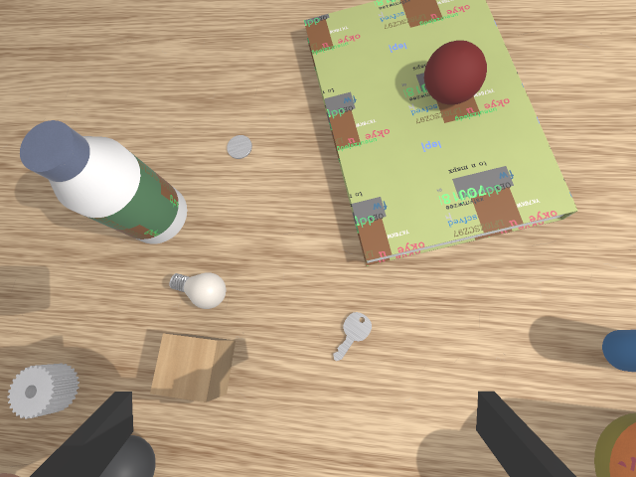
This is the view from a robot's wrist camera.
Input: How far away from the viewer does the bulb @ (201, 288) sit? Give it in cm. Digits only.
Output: 25.9
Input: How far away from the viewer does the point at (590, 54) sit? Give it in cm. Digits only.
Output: 30.1
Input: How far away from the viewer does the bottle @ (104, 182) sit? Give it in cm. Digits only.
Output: 21.8
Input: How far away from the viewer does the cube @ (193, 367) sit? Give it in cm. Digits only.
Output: 23.6
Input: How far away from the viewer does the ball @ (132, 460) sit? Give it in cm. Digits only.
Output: 23.0
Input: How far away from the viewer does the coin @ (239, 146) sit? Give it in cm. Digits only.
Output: 31.2
